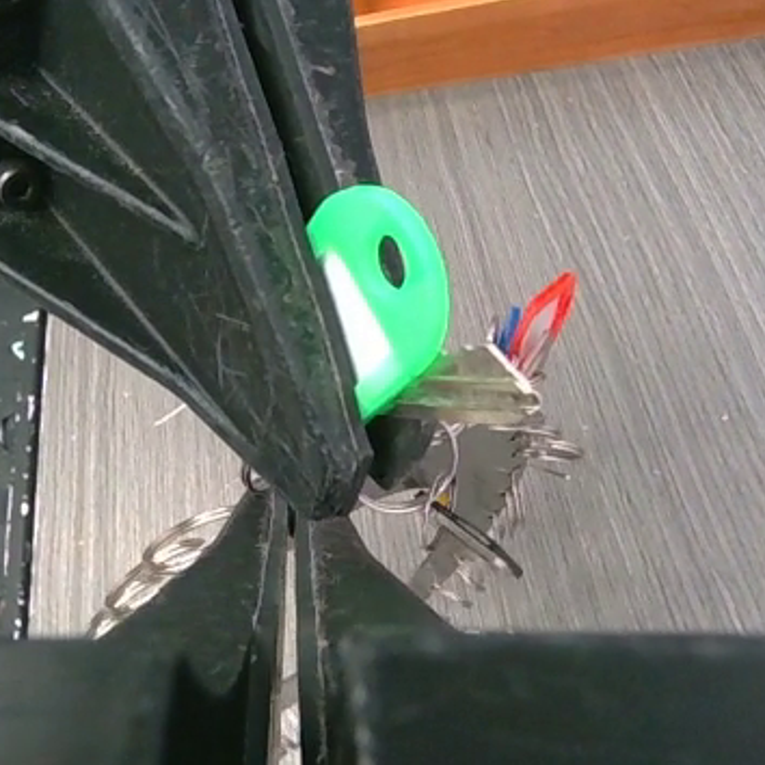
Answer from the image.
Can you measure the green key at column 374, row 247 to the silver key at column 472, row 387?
0.018 m

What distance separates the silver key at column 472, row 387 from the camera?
0.089 m

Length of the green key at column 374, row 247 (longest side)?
0.021 m

